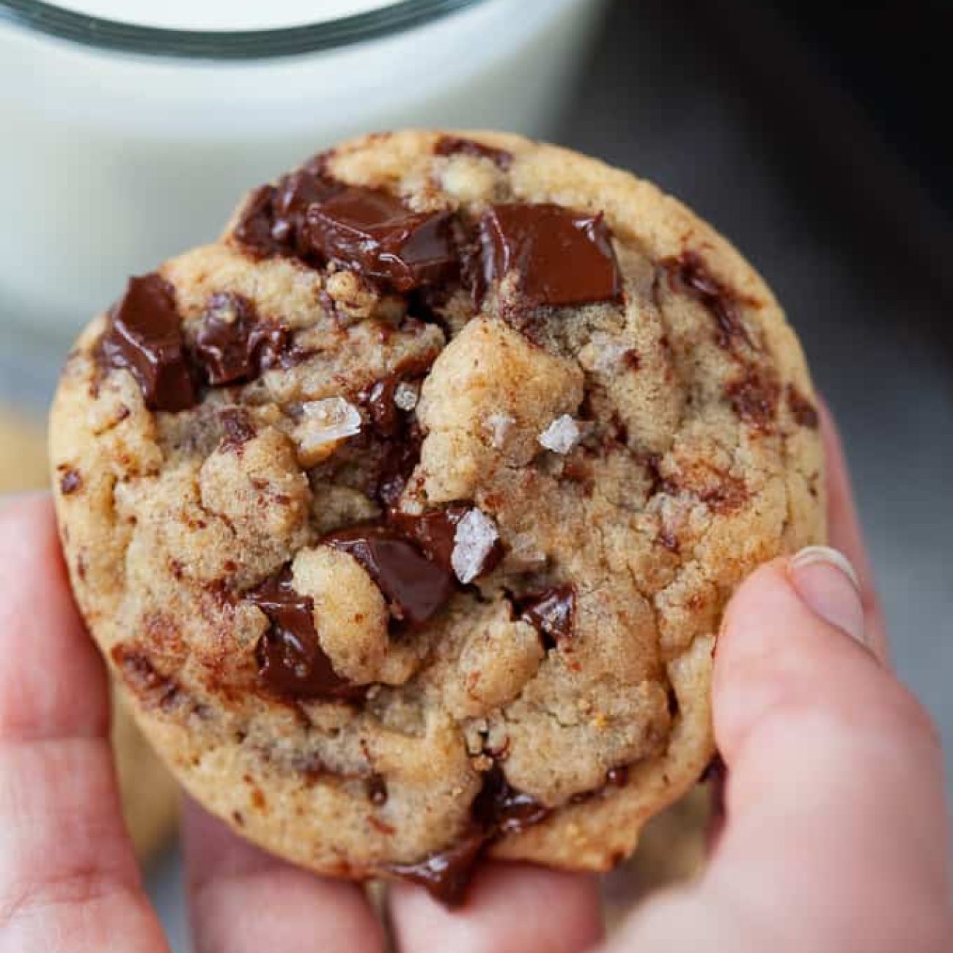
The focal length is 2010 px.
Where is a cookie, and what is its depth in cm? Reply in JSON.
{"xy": [434, 503], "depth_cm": 18.9}
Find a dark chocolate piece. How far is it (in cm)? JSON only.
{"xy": [469, 849], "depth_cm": 19.9}
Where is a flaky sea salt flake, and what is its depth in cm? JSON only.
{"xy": [473, 545], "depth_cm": 18.7}
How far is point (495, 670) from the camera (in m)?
0.190
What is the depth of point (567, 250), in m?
0.190
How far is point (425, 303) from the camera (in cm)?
19.4
